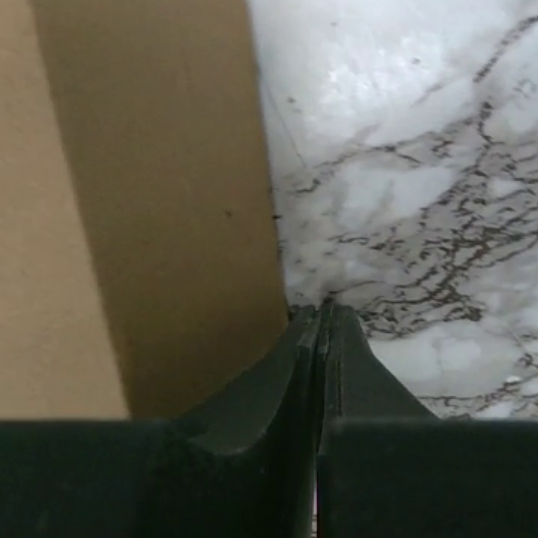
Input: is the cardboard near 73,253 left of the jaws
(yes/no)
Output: Yes
